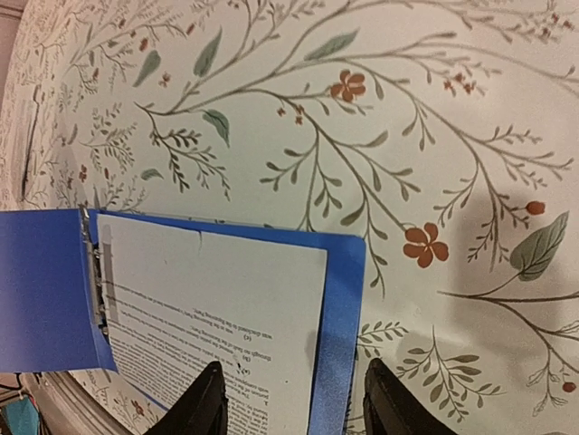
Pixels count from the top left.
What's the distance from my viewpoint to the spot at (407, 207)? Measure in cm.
Roughly 12 centimeters from the viewpoint.
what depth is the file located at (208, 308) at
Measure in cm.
17 centimeters from the camera.
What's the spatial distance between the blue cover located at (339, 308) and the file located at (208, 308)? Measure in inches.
Best guess: 3 inches.
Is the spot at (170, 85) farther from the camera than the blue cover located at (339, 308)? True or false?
true
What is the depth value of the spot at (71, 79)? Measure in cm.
25 centimeters.
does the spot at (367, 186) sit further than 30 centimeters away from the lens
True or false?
false
